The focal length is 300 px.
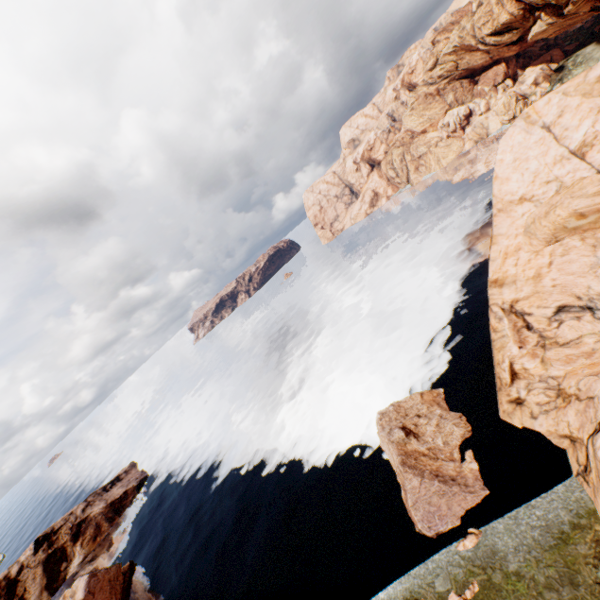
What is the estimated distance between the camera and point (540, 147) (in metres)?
22.8

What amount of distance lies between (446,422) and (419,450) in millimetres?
3935

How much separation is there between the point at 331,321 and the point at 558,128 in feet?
177

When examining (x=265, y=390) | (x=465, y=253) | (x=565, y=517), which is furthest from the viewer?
(x=265, y=390)

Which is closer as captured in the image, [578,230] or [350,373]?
[578,230]

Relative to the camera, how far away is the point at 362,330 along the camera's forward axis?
57.6 metres

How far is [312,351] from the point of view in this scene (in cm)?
6554

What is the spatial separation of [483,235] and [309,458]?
47322 mm

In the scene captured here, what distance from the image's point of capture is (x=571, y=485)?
2009 cm

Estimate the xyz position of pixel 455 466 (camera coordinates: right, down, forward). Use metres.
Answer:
(13.51, 14.42, 26.16)

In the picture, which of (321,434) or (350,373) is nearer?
(321,434)

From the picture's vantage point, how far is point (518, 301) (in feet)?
89.8

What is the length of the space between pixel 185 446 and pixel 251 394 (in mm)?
21657

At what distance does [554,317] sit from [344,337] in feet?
123

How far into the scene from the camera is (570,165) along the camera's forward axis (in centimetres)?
2136

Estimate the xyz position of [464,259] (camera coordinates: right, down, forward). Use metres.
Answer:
(28.35, -6.99, 52.09)

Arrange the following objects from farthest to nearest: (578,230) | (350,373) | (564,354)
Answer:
(350,373)
(564,354)
(578,230)

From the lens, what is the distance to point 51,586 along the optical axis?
60510mm

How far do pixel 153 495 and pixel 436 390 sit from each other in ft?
209

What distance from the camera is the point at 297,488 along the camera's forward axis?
122 ft

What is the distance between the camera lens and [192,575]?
37960mm

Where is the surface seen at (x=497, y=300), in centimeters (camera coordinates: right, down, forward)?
(1883, 10, 2880)

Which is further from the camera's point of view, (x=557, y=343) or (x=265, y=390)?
(x=265, y=390)
